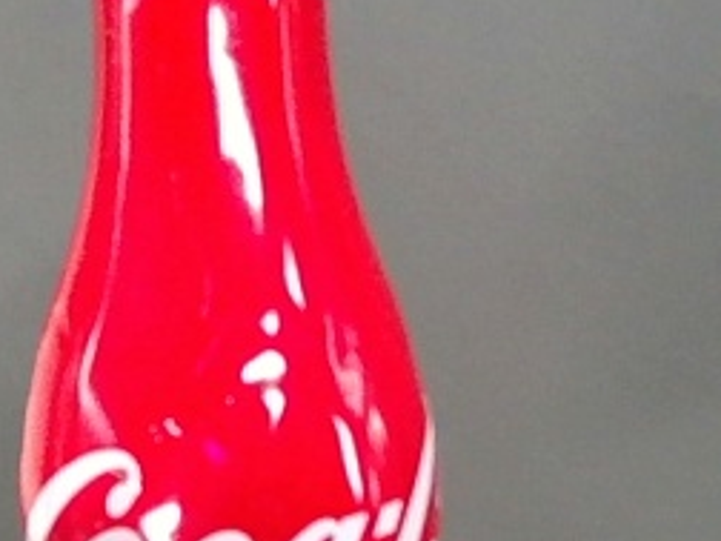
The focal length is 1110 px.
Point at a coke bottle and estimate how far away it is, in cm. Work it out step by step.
Pixel: (227, 447)
Endpoints: (35, 377), (416, 377)
Size in the image = 416 - 35 = 381 px
Real size: about 4.3 cm
Depth = focal length * real size / size in the image = 1110 * 4.3 / 381 = 12.5 cm
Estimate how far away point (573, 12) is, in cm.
42.2
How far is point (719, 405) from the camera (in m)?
0.47
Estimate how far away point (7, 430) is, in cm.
42.8
